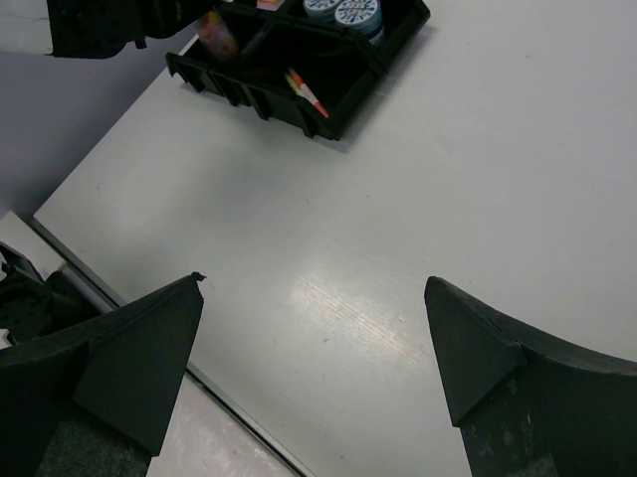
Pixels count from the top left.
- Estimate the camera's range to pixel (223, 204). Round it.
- The depth is 54 centimeters.
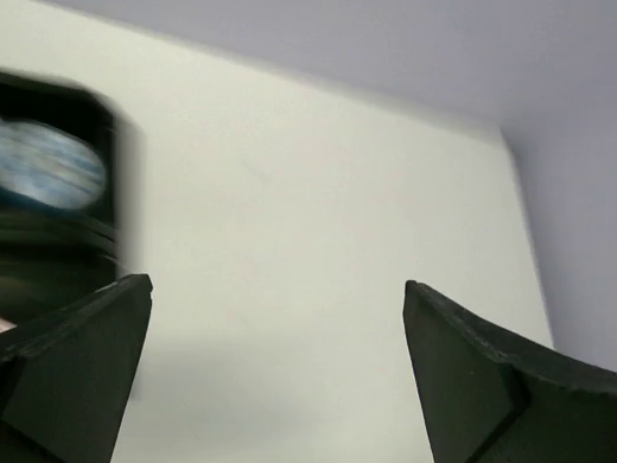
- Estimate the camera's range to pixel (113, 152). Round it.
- The depth is 41 centimeters.
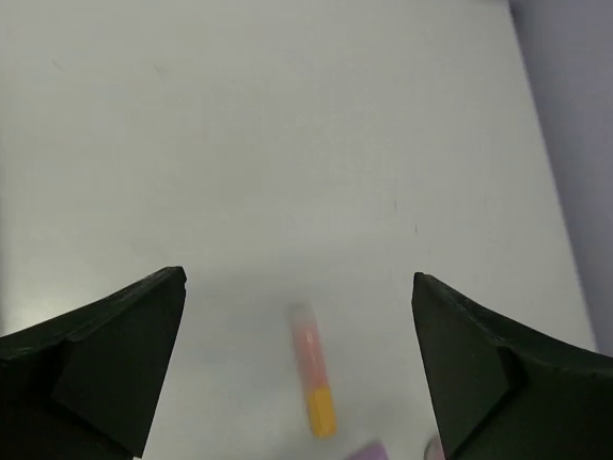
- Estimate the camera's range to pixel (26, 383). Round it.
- The depth is 7 centimeters.
